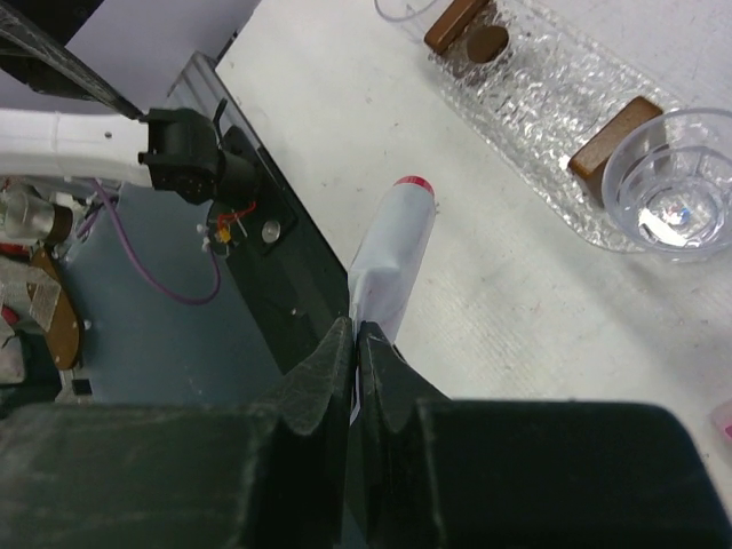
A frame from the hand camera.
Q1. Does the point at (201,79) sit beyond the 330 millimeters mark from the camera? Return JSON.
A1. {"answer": true}

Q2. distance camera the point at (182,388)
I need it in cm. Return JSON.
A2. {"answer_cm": 61.5}

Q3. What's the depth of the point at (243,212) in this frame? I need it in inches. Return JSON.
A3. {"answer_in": 22.3}

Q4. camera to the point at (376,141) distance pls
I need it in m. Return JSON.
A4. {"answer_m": 0.492}

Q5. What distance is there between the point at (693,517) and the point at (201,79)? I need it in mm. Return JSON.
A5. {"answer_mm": 793}

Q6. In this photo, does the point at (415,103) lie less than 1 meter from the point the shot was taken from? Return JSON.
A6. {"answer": true}

